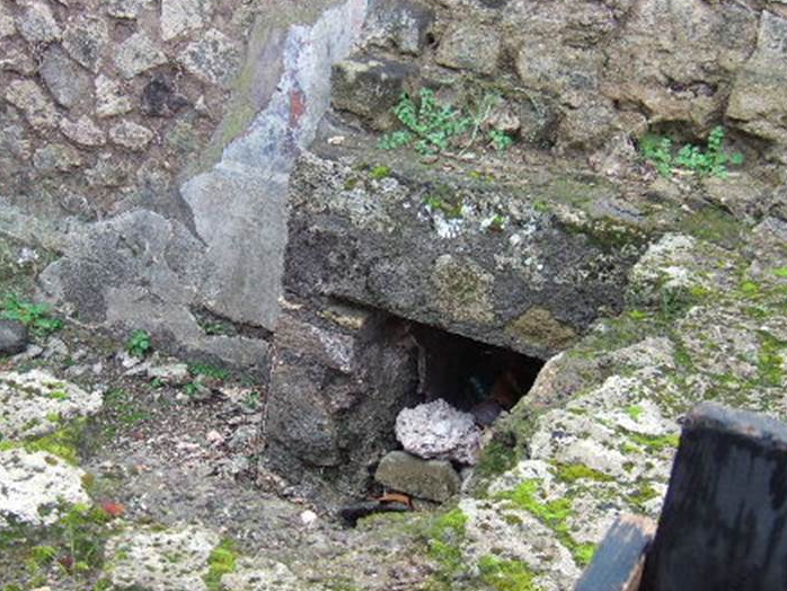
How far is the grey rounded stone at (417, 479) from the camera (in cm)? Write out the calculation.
Endpoints: (376, 468), (459, 486)
True size ≈ 24.3 cm
Size in pixels = sqrt((459 - 376)^2 + (486 - 468)^2) = 85 px
Focal length ≈ 1260 px
Depth = focal length * true size / size in pixels = 1260 * 24.3 / 85 = 360.2 cm
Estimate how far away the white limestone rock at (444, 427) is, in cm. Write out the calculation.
Endpoints: (394, 432), (483, 432)
True size ≈ 25.5 cm
Size in pixels = 483 - 394 = 89 px
Depth = focal length * true size / size in pixels = 1260 * 25.5 / 89 = 361.0 cm
